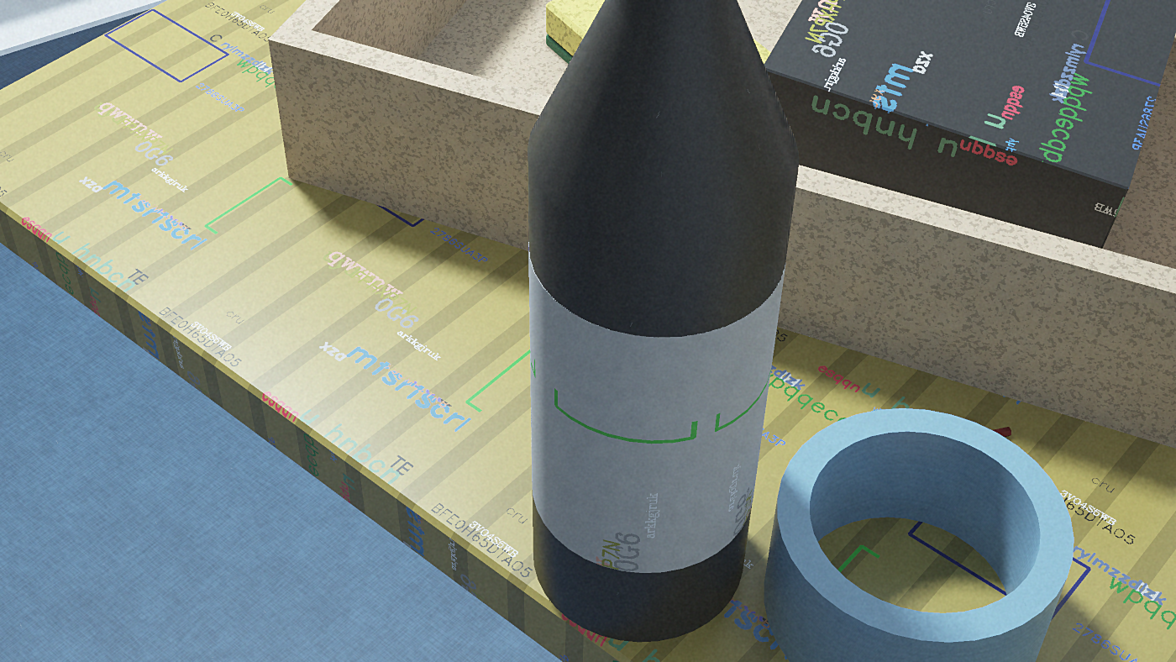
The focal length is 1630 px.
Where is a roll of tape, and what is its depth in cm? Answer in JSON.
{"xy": [935, 491], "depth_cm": 58.8}
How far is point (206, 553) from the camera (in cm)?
174.3
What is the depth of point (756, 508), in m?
0.605
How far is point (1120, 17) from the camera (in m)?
0.726
